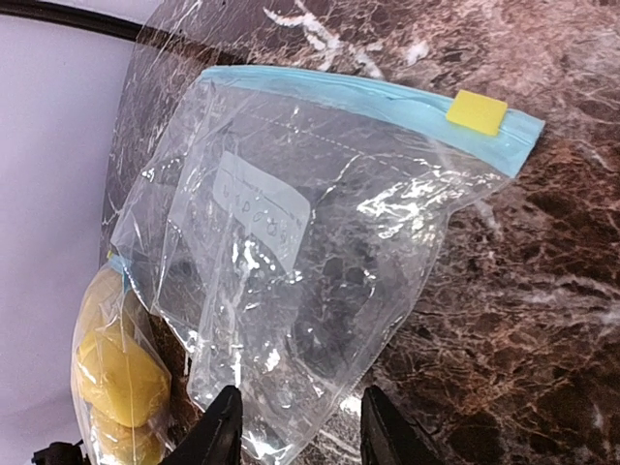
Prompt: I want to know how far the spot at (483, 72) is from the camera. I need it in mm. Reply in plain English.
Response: Maybe 75 mm.

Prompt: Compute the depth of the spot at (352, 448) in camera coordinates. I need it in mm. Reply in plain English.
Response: Roughly 100 mm.

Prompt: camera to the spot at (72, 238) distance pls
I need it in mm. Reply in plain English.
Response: Depth: 499 mm.

